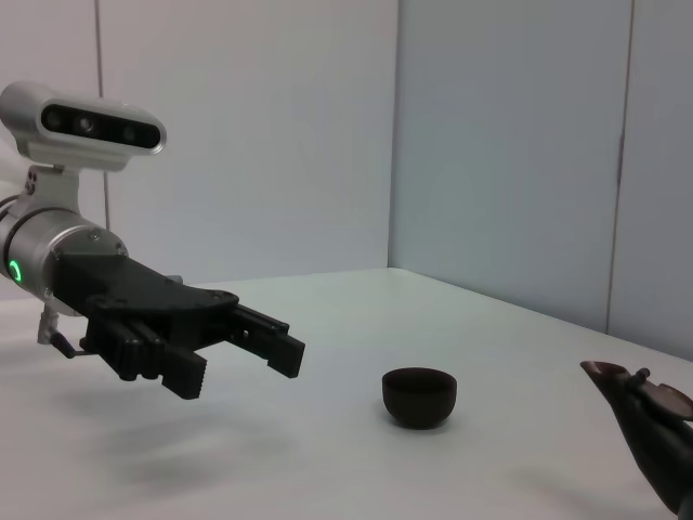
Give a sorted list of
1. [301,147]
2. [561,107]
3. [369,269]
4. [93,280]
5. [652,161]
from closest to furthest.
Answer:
[93,280]
[652,161]
[561,107]
[301,147]
[369,269]

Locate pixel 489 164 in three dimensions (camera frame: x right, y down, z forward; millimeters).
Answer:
(167, -120, 808)

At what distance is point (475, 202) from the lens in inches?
32.88

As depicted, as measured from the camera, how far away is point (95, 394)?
481mm

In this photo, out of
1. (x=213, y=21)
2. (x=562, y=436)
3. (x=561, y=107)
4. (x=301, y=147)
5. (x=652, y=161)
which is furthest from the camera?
(x=301, y=147)

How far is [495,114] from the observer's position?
79.2cm

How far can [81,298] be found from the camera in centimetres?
36.4

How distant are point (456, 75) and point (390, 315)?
1.093 feet

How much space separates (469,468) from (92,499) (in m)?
0.208

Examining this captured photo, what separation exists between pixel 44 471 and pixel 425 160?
656 millimetres

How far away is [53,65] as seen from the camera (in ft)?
2.338

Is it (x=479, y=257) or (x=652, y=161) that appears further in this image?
(x=479, y=257)

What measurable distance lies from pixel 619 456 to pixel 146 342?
0.292 m

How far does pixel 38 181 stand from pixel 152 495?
19.8 centimetres

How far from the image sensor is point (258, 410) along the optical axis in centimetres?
46.1

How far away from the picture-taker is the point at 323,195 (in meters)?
0.917

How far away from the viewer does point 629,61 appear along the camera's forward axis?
2.083ft

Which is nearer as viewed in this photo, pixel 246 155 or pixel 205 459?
pixel 205 459

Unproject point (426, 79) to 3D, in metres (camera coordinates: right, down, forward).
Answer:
(0.098, -0.246, 0.891)

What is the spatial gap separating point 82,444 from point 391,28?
709 mm

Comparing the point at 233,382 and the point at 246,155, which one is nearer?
the point at 233,382

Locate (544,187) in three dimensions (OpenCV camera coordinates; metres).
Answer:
(0.214, -0.083, 0.740)

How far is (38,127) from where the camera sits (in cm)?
35.3
